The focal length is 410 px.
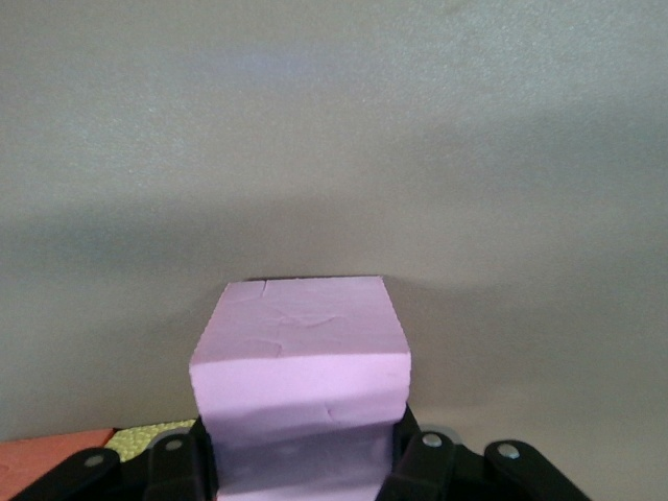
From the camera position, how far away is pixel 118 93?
0.509 ft

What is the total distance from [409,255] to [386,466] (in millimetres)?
80

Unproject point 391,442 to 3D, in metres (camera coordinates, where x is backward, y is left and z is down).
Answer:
(-0.130, -0.018, 0.061)

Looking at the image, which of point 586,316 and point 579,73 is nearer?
point 579,73

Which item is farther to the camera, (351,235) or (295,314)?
(351,235)

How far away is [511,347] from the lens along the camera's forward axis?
0.18 metres

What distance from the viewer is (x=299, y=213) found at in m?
0.17

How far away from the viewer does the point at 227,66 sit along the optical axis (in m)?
0.15

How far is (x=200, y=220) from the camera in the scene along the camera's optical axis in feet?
0.55

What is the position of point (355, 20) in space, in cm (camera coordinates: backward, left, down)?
(-14.7, -0.7, -8.5)

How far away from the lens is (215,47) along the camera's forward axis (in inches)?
5.91

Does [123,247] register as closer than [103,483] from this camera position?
No

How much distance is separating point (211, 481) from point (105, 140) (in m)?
0.13

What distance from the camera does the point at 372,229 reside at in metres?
0.17

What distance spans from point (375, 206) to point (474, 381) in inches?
3.72

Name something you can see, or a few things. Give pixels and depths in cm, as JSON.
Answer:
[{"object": "pale pink block", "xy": [301, 360], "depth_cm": 11.8}]

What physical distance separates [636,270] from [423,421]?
0.378 feet

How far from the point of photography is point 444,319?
178 millimetres
